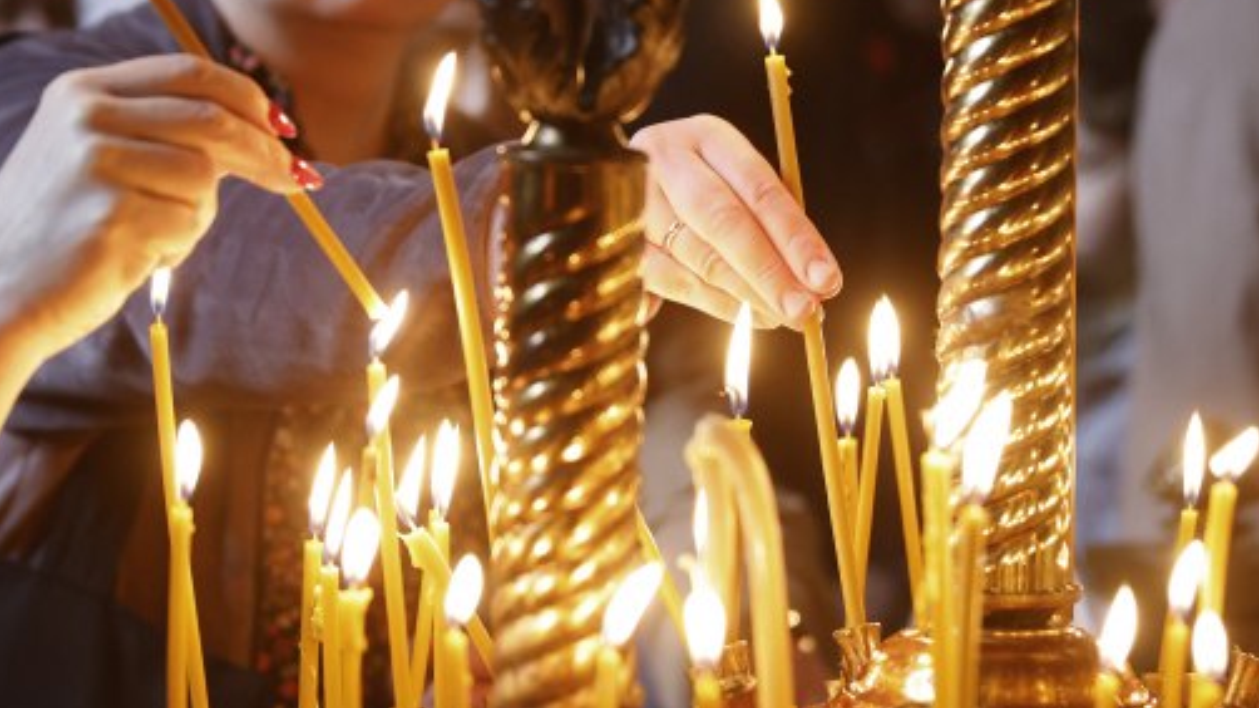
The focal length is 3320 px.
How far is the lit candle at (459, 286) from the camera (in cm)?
149.6
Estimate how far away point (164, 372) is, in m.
1.538
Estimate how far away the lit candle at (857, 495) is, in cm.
171.6
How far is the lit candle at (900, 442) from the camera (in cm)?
164.6
